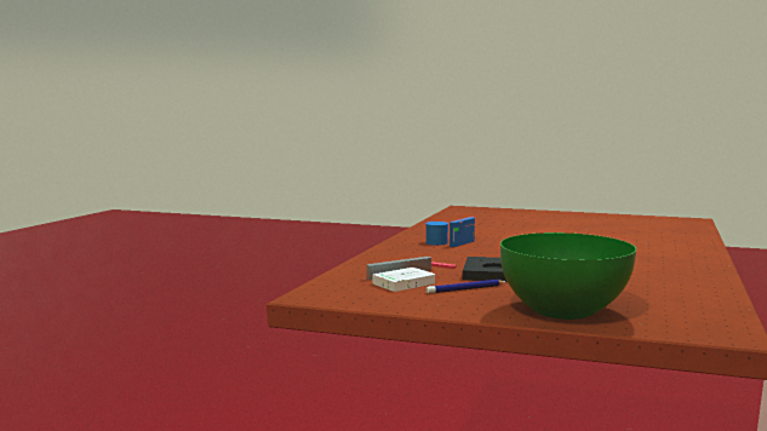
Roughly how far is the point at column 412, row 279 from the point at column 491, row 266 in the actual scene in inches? 5.3 in
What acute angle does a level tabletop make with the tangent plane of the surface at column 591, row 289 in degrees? 70°
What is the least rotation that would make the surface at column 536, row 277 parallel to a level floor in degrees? 79°
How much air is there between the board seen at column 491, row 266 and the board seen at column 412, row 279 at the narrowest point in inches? 1.6 in
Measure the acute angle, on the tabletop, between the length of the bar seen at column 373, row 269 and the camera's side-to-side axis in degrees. 29°
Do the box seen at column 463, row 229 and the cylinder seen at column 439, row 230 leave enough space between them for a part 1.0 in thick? nope
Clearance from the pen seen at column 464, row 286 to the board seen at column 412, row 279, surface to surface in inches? 1.1 in
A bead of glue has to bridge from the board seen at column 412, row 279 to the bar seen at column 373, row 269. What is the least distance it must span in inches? 0.5 in
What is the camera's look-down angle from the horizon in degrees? 9°
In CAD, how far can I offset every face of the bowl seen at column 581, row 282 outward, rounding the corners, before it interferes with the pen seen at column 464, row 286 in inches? 2.4 in
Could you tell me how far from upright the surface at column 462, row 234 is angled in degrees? 0°
